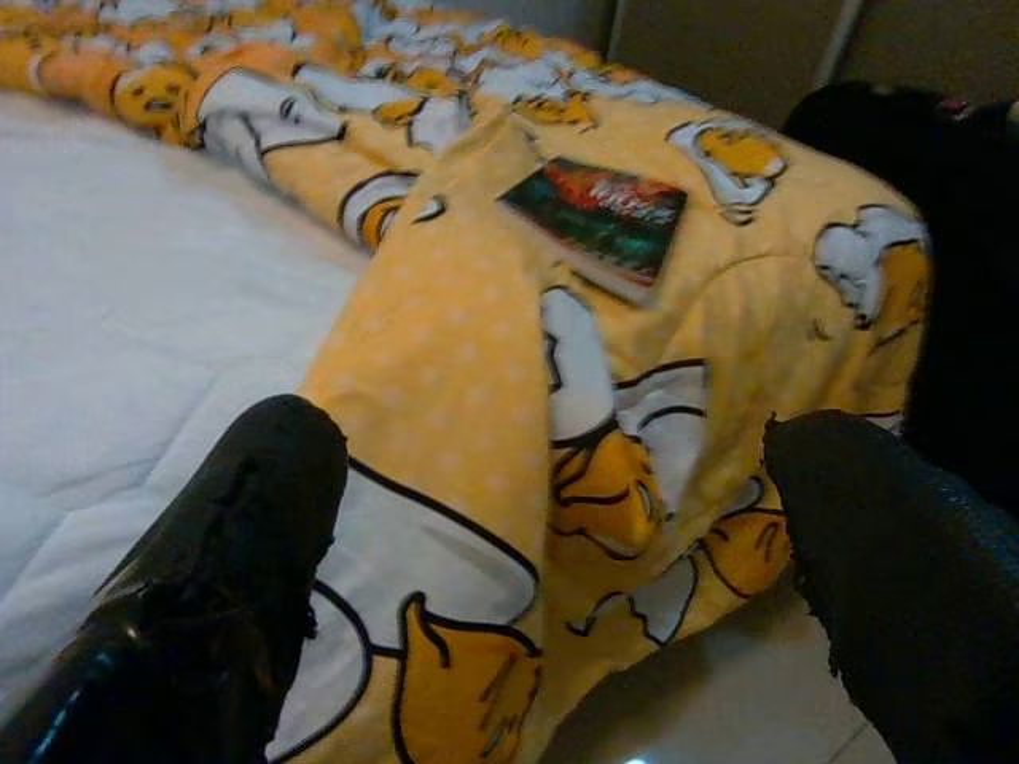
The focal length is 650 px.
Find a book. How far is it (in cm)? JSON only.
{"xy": [613, 222], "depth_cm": 55.1}
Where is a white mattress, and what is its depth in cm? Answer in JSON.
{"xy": [171, 295], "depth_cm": 44.8}
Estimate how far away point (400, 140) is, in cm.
56.6
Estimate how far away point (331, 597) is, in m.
0.366
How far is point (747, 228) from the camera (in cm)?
62.0
